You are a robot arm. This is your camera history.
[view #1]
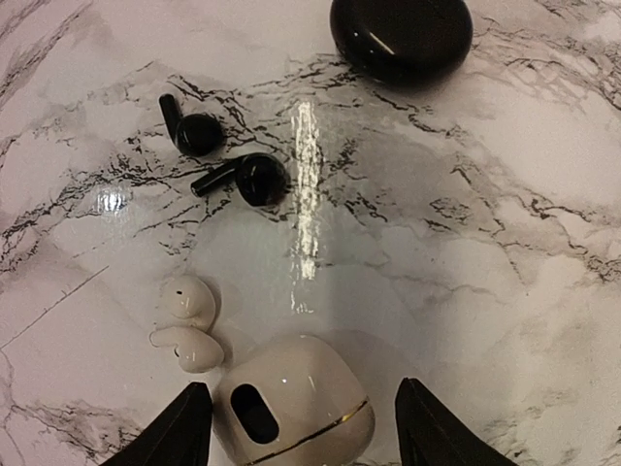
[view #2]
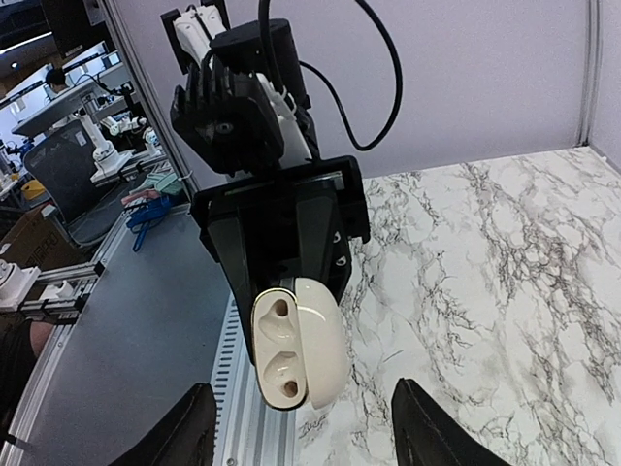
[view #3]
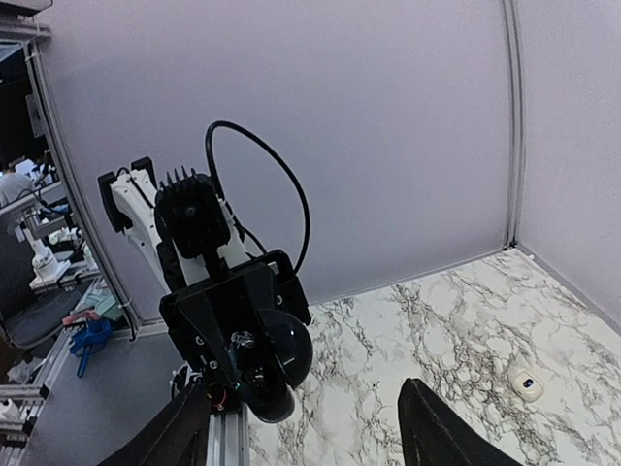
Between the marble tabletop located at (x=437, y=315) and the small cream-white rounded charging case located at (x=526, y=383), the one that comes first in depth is the small cream-white rounded charging case.
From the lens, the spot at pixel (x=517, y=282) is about 640mm away.
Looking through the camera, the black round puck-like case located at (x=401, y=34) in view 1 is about 90mm away.
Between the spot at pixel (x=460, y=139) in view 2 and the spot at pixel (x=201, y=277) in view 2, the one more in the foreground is the spot at pixel (x=201, y=277) in view 2.
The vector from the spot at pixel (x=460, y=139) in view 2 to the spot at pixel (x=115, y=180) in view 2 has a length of 1196mm.
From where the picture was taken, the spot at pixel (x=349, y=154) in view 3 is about 675mm away.
